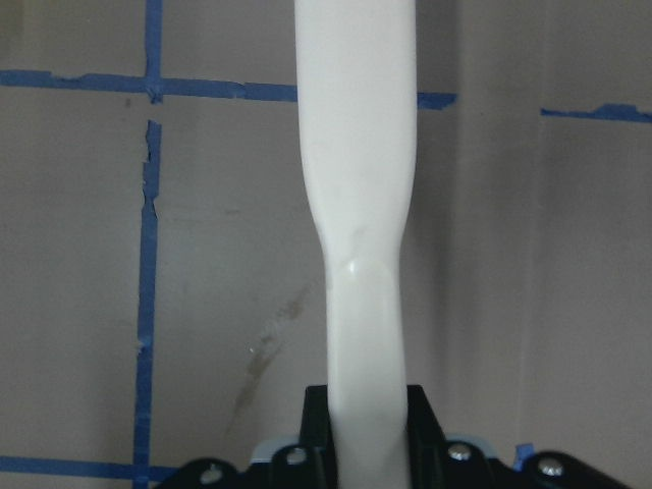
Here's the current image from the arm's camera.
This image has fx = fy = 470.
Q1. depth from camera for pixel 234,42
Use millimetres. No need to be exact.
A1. 283 mm

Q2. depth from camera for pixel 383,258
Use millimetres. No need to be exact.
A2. 142 mm

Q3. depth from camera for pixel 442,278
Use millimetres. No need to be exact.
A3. 292 mm

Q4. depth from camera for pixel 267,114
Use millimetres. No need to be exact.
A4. 286 mm

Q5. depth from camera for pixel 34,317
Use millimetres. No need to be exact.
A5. 290 mm

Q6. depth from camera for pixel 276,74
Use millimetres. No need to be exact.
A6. 285 mm

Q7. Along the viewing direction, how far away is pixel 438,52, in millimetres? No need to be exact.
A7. 285 mm

